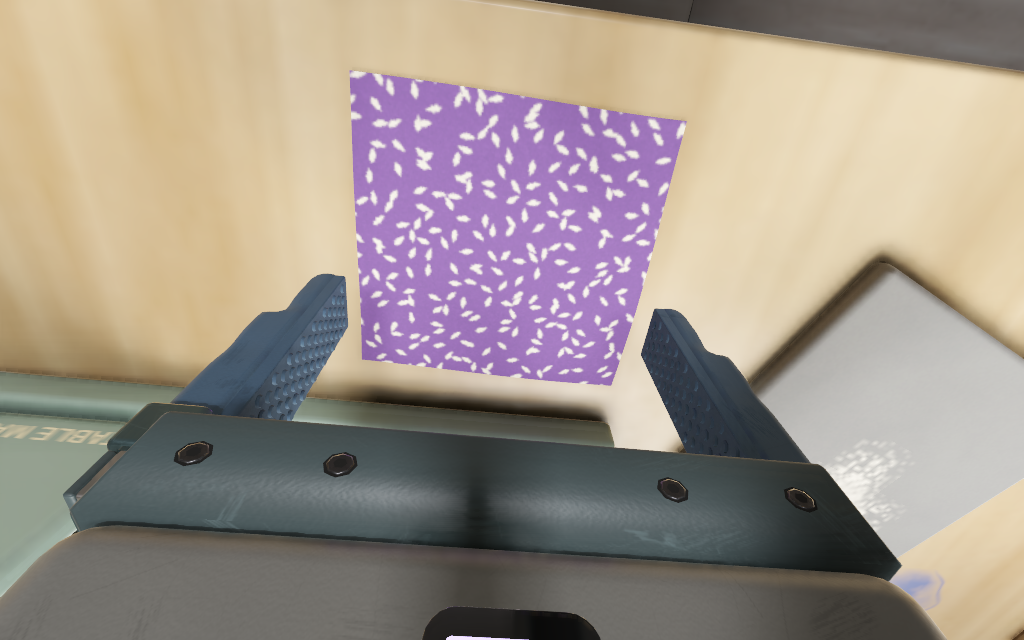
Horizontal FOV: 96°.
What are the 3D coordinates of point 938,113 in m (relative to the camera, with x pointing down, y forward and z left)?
(-0.081, 0.181, -0.167)

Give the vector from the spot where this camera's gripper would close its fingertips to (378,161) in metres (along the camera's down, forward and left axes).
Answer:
(-0.063, 0.023, 0.050)

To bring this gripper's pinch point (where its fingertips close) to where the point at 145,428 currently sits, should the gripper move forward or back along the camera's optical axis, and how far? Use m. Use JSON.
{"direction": "back", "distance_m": 0.082}

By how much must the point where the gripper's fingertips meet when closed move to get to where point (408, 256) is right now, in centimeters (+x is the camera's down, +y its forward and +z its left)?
(-2.7, 4.3, 4.2)

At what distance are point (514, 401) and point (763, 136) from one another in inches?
6.54

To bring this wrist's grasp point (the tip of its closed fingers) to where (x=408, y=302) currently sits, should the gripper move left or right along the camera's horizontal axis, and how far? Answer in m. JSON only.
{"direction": "left", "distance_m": 0.045}

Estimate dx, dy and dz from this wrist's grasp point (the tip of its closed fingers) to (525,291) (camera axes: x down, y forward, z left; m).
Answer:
(-0.012, 0.053, -0.010)

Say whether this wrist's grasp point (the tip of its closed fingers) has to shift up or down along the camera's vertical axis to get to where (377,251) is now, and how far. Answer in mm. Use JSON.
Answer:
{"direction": "up", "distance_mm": 29}

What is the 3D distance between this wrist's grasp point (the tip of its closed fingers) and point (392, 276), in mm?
72

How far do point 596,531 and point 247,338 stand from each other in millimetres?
97

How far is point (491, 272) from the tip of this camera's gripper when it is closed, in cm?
5.2

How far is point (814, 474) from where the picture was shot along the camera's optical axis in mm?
78

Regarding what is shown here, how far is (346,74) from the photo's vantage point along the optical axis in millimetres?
172

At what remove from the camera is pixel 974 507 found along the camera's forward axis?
0.277 meters

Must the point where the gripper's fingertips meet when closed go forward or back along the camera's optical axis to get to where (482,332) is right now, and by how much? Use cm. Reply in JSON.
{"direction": "forward", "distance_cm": 6.3}

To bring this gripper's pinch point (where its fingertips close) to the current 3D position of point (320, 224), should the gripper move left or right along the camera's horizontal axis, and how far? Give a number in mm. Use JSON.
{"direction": "left", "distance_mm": 79}

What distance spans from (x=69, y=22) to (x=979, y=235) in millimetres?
372

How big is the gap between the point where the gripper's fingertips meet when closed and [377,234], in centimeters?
7.6

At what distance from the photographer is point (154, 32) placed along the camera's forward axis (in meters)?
0.165

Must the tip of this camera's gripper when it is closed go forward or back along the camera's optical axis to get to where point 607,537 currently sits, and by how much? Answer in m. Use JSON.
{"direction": "back", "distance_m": 0.101}
